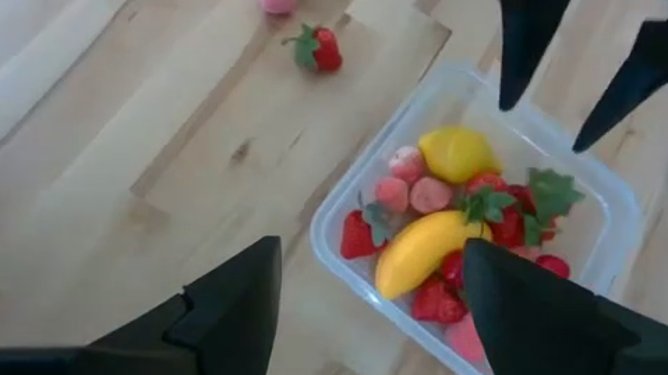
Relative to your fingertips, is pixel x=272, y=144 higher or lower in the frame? higher
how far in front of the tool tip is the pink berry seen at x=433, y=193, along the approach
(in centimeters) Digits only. 20.2
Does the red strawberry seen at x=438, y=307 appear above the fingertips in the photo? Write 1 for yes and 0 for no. 0
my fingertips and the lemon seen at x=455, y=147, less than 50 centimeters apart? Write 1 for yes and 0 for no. 1
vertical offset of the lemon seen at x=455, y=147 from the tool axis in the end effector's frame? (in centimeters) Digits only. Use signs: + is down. 3.4
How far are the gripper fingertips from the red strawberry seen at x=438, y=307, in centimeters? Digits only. 20.8
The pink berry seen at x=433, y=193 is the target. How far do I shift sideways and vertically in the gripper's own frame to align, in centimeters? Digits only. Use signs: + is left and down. [-6.0, 6.5]
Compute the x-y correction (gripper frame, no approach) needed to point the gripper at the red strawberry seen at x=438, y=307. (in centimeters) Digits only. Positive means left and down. [-5.9, 12.7]
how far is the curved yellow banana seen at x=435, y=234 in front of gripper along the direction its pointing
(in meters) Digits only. 0.176
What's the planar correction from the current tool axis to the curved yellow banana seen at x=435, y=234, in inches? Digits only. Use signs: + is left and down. [-2.3, 3.3]
